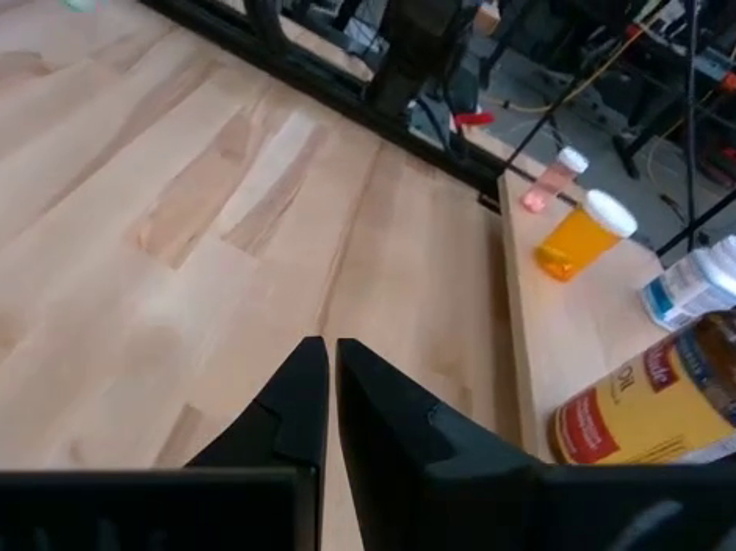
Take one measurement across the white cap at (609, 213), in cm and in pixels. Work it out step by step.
Actual size ≈ 4.4 cm
Opposite edges: (587, 194), (633, 233)
Size in the image = √((633 − 587)² + (233 − 194)²) = 60 px
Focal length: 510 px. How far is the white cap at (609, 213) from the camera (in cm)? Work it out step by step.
Distance from the camera = focal length × actual size / size in the image = 510 × 4.4 / 60 = 37.4 cm
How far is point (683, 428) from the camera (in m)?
0.229
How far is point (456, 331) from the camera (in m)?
0.400
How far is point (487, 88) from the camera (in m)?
3.443
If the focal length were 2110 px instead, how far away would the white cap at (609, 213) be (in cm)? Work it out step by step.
Distance from the camera = focal length × actual size / size in the image = 2110 × 4.4 / 60 = 154.7 cm
